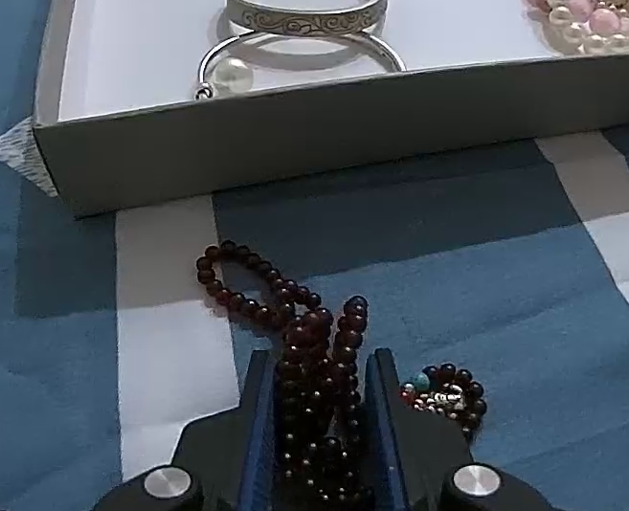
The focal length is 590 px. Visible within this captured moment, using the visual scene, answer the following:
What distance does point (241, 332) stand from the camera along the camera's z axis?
0.450ft

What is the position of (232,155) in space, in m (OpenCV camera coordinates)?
(-0.021, -0.026, 0.150)

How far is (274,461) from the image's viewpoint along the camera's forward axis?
107mm

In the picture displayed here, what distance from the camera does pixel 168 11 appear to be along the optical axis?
21.9cm

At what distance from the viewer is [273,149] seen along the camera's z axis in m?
0.152

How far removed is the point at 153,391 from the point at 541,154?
0.131 meters

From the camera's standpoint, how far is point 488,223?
0.515ft

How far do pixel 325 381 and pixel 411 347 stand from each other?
2.5 cm

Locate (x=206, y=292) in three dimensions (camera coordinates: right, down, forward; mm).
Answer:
(-27, 9, 144)

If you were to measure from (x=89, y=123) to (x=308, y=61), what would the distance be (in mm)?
92

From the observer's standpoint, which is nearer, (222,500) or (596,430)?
(222,500)

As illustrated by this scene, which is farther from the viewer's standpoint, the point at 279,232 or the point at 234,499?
the point at 279,232

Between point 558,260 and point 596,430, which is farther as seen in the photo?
point 558,260

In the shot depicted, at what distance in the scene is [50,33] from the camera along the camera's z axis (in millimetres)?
155

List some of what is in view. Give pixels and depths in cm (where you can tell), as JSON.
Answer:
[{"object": "pearl", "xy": [234, 76], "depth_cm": 18.4}, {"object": "grey tray", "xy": [419, 132], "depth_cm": 15.9}, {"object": "silver cuff", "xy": [309, 3]}, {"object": "bunched dark red bead string", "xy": [324, 424]}]

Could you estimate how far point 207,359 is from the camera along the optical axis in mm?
133

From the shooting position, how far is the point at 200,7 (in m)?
0.222

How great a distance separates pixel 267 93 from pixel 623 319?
0.351 feet
